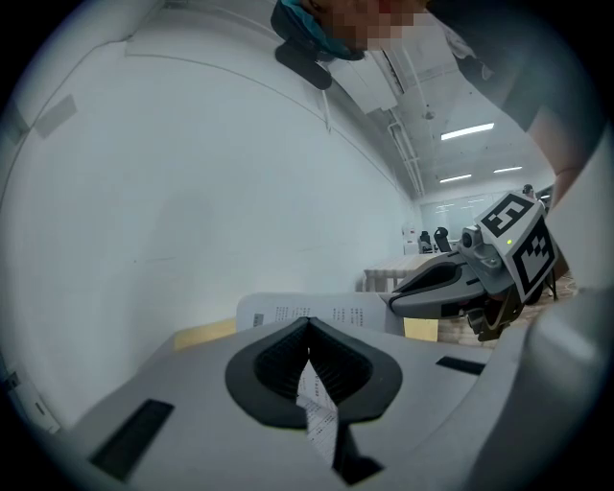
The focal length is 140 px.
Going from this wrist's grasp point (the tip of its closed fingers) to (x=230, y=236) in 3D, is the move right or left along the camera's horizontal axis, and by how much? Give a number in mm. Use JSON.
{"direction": "left", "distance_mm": 308}

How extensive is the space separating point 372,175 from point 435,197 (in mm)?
4744

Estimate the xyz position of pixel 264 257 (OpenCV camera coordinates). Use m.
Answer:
(-0.189, 0.049, 0.628)

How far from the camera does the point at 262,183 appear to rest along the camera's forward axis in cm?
64.4

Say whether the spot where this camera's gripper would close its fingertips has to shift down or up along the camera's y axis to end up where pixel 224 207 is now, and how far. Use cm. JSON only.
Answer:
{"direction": "up", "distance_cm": 20.8}

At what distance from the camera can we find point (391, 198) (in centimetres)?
235.7

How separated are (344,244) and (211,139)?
3.375 ft

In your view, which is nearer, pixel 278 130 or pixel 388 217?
pixel 278 130

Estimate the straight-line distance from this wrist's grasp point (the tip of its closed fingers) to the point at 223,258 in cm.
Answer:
51.4

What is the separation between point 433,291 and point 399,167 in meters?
4.816

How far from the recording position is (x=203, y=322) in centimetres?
42.7

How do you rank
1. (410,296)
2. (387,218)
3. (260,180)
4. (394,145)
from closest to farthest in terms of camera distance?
(410,296) < (260,180) < (387,218) < (394,145)

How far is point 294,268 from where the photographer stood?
0.734 m

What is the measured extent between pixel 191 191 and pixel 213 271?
0.313 metres

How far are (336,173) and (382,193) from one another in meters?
1.241

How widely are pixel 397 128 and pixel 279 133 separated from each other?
7.651 ft

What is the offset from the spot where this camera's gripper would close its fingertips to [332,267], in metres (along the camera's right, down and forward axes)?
(0.163, 0.085, 0.846)

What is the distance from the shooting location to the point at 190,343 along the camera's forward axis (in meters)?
0.305

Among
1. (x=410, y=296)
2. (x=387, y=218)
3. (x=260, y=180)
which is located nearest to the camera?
(x=410, y=296)

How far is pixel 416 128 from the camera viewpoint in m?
2.362

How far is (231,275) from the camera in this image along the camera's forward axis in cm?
52.3

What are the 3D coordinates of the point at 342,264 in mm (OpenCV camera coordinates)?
(257, 130, 1037)

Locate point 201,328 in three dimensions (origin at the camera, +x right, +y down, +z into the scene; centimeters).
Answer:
(-36.6, 28.7, 40.1)

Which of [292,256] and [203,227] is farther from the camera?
[292,256]

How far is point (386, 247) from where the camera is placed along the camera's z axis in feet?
5.924

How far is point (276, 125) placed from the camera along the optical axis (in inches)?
28.41

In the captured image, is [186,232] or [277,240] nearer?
[186,232]
